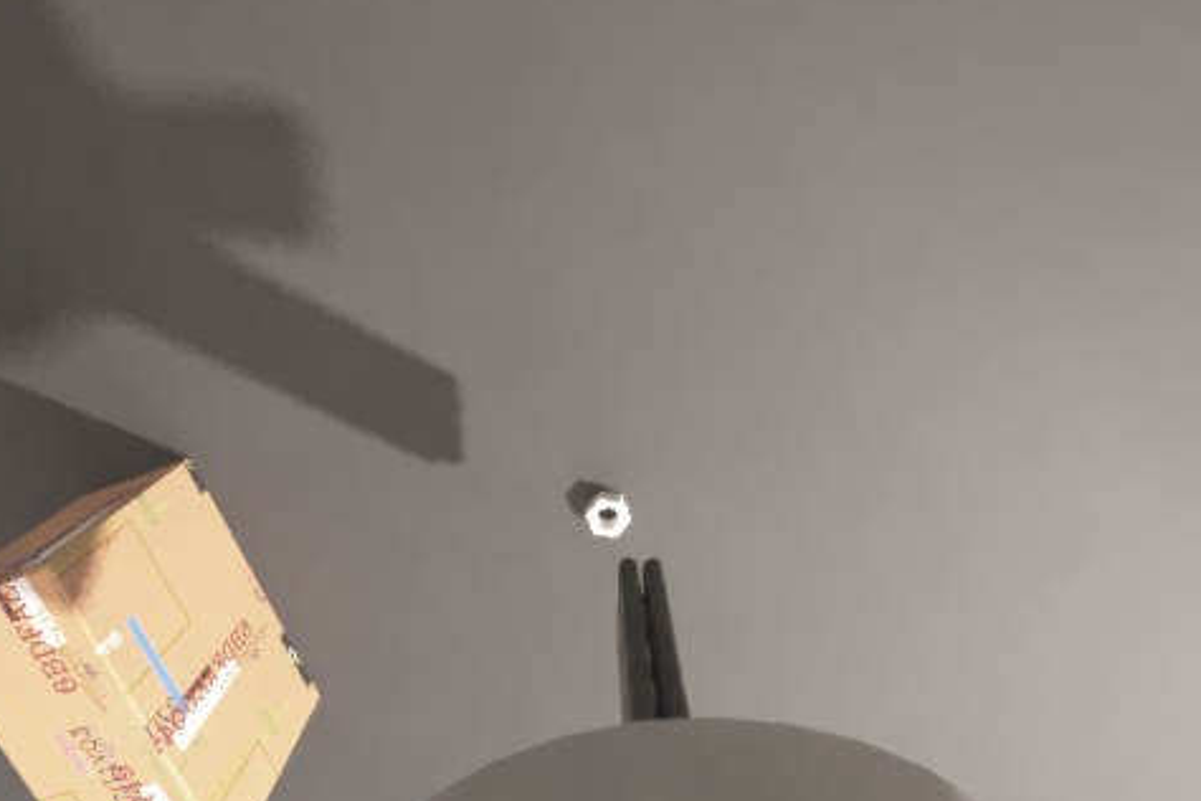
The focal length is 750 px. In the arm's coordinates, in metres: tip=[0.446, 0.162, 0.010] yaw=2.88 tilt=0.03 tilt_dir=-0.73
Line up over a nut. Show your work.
Nut: pixel (606, 525)
Spot straight below the gripper: (631, 516)
Gap right in the image ~ -0.007 m
Gap up in the image ~ -0.002 m
Image right, in the arm's axes = (cos(yaw), sin(yaw)) = (cos(2.88), sin(2.88)) = (-0.966, 0.259)
Image up, in the arm's axes = (-sin(yaw), cos(yaw)) = (-0.259, -0.966)
Move = gap right * image right + gap up * image up = -0.007 * (-0.966, 0.259) + (-0.002) * (-0.259, -0.966) = (0.007, 0.000) m
Goal = tip + move = (0.446, 0.162) + (0.007, 0.000) = (0.453, 0.162) m
Length of the move = sqrt(0.007**2 + 0.000**2) = 0.007 m
Already lined up (within 0.02 m)? 0.007 < 0.02, so yes
